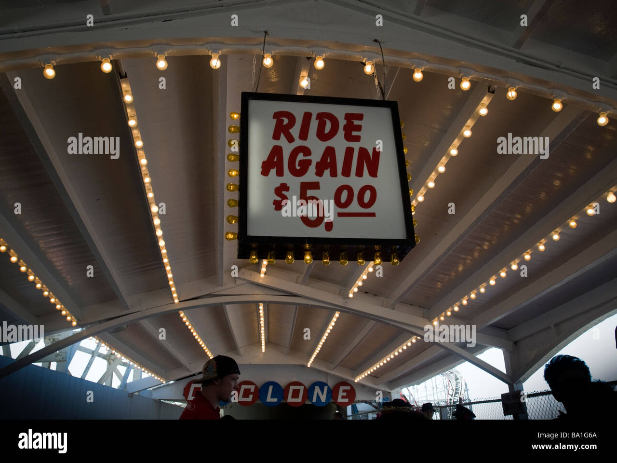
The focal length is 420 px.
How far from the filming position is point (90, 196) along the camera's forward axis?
5989mm

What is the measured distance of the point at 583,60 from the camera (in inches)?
147

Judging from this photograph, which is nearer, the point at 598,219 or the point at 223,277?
the point at 598,219

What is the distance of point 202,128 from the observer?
5.53m

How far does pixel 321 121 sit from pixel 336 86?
2261 millimetres

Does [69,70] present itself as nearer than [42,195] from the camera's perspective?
Yes

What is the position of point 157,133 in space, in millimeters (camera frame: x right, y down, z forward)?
(-1931, -1253, 5327)

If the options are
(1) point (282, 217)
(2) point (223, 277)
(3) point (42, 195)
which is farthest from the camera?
(2) point (223, 277)

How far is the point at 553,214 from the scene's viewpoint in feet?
20.4

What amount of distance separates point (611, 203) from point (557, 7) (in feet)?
10.9

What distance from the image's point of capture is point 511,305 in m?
8.42

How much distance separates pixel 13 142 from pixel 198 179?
233 cm

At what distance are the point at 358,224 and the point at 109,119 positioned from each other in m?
3.74

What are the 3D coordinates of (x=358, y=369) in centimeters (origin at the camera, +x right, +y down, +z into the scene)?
(207, 565, 1715)

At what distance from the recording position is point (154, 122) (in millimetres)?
5156

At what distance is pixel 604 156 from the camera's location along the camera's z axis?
518cm

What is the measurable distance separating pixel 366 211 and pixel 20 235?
614cm

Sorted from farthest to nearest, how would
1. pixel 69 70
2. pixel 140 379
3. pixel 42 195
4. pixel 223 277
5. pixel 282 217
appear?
1. pixel 140 379
2. pixel 223 277
3. pixel 42 195
4. pixel 69 70
5. pixel 282 217

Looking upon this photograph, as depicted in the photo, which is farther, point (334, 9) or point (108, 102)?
point (108, 102)

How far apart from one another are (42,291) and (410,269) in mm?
7198

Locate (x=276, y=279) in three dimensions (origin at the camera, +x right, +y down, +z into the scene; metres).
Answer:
(-0.76, 1.15, 9.88)

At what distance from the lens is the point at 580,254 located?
682 centimetres

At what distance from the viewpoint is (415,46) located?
3332 millimetres
